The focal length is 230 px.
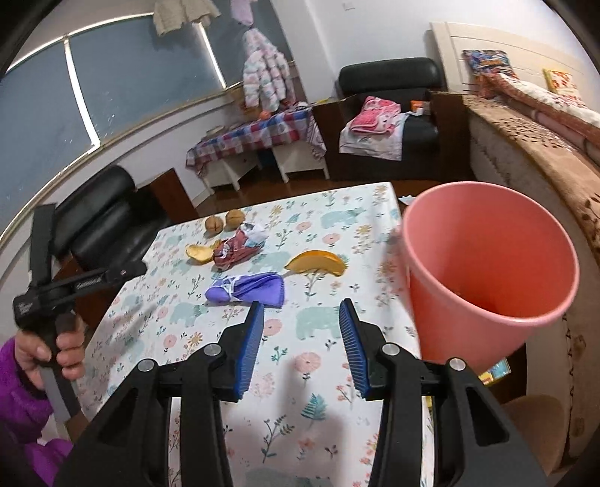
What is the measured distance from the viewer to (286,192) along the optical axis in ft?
5.429

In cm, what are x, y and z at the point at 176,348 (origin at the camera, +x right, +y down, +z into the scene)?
(-15.1, 12.3, 23.0)

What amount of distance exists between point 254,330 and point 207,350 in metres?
0.026

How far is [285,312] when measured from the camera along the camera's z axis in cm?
23.5

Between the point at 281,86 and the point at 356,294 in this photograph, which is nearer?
the point at 356,294

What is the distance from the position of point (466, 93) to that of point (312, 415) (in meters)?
1.934

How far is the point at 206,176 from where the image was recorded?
2.035m

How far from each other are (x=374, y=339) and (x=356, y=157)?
4.624 feet

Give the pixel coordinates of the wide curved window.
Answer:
(112, 86)

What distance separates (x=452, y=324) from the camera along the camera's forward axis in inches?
6.12

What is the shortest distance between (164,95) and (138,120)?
371mm

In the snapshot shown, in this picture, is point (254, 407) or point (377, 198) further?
point (377, 198)

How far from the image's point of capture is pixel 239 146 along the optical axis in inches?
64.34

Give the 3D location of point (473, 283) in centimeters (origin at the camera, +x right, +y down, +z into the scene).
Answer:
(29.1, 6.2, 31.0)

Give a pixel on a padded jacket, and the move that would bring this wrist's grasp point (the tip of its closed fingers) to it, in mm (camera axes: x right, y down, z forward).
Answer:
[264, 80], offset (-279, -1295, 1275)

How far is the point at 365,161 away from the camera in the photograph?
4.295ft

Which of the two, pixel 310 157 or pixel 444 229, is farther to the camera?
pixel 310 157

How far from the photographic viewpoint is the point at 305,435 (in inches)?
5.14

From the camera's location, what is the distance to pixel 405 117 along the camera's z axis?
1.122 m
